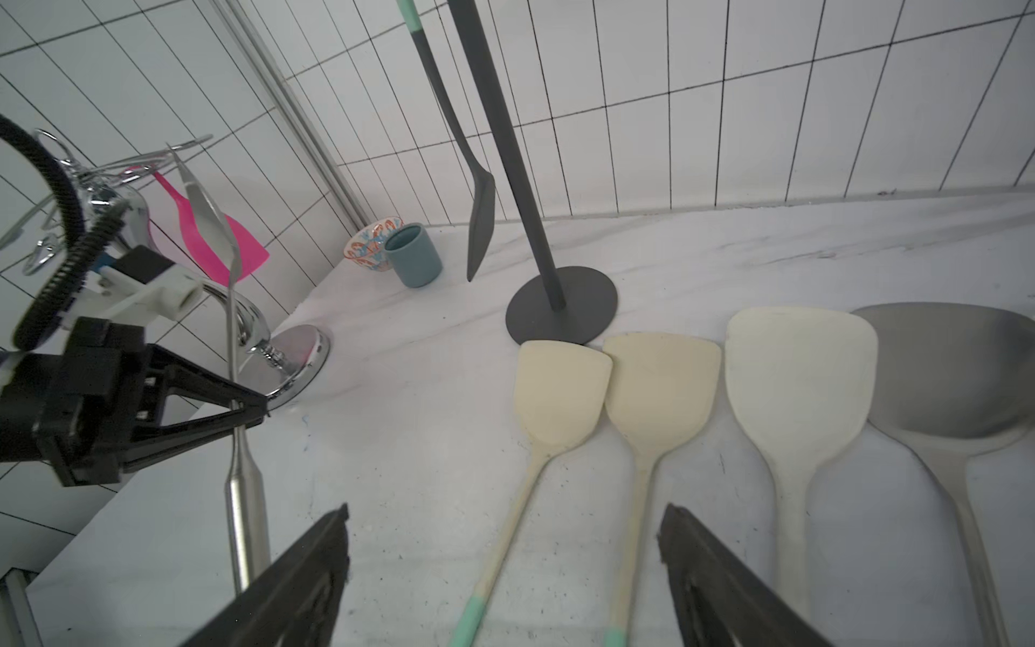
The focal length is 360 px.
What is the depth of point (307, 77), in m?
0.657
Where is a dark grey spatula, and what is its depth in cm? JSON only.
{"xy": [481, 225], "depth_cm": 36.9}
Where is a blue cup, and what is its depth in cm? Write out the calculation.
Location: (413, 254)
Edges: (398, 228), (426, 284)
Span in pixels = √((426 - 398)² + (284 - 228)²) = 63 px
Real span ≈ 9.9 cm
Distance from the camera = focal length × real span / span in pixels = 360 × 9.9 / 63 = 56.6 cm
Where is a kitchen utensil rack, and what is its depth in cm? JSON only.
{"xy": [521, 168], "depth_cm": 33.6}
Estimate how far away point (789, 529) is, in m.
0.235
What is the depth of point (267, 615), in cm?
6.4
